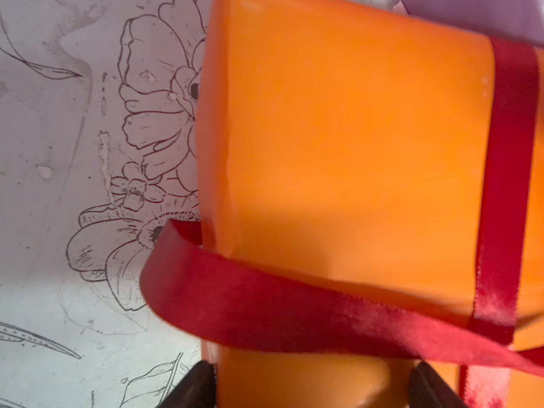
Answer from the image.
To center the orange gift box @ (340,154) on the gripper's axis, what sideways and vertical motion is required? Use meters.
Right by 0.007 meters, up by 0.064 meters.
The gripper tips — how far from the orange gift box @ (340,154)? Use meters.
0.066 meters.
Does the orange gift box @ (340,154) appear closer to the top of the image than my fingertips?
Yes.
